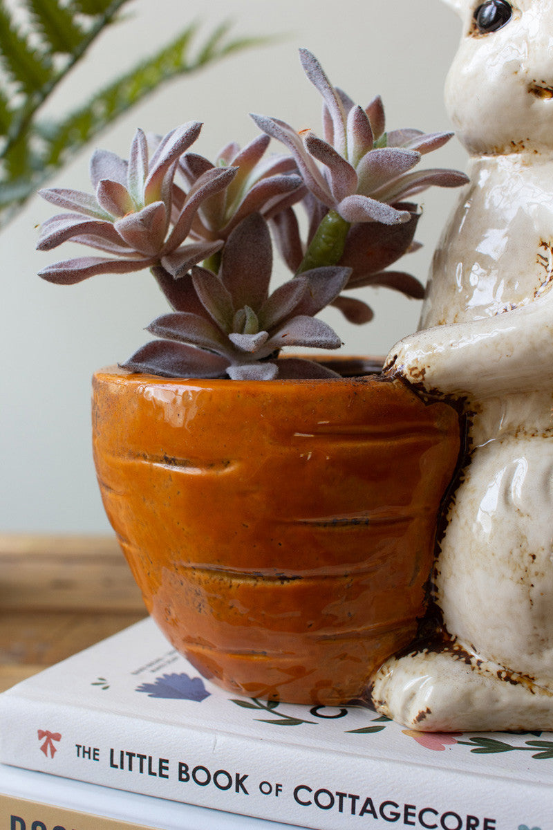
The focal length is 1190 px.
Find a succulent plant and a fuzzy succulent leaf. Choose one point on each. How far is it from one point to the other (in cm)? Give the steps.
Succulent plant: pixel (237, 236), depth ≈ 37.7 cm
Fuzzy succulent leaf: pixel (90, 269), depth ≈ 36.4 cm
Offset in the image plane ≈ 4.6 cm
Depth offset = 37.7 - 36.4 = 1.3 cm
Straight-line distance = √(offset in the image plane² + depth offset²) = √(4.6² + 1.3²) = 4.8 cm
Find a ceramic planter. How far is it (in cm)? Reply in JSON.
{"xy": [277, 520], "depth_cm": 34.5}
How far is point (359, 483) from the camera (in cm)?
34.3
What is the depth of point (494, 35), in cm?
36.2
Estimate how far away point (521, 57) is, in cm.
35.4
